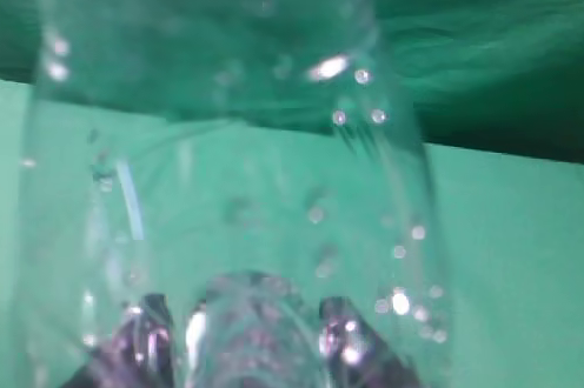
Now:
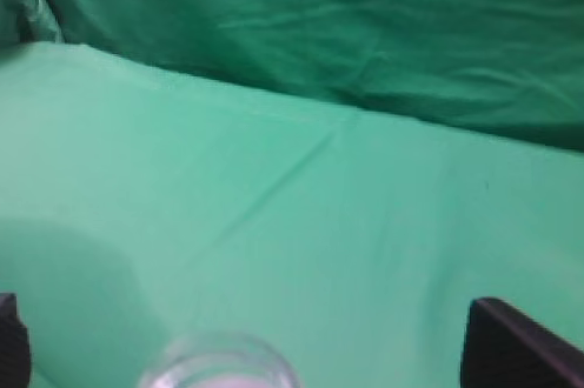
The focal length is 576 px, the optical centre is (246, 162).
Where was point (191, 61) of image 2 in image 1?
[13, 66]
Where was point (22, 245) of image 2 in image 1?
out of view
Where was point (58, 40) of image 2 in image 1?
out of view
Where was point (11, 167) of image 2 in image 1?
out of view
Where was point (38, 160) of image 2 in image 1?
out of view
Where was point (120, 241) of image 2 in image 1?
out of view
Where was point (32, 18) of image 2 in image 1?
out of view
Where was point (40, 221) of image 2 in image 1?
out of view
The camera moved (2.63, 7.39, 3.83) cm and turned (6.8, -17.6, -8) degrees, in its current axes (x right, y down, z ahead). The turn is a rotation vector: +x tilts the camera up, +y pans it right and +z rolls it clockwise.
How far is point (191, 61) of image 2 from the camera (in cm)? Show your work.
In image 1: (13, 66)
Lens distortion: small
With the camera's turn undone = (13, 66) rotated by (-6.8, 17.6, 8) degrees = (212, 123)
Shift in y = 123 - 61 = 62 px
Pixels from centre = 123 - 162 = -39 px
Depth = (focal length · move down - pixels from centre · move ahead) / shift = (576 · 7.39 - (-39) · 3.83) / 62 = (4256.64 - (-149.37)) / 62 = 4406.01 / 62 = 71.1 cm
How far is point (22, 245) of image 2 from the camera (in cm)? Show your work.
In image 1: out of view, so can't triangulate
Depth by eye ≈ 44.4 cm
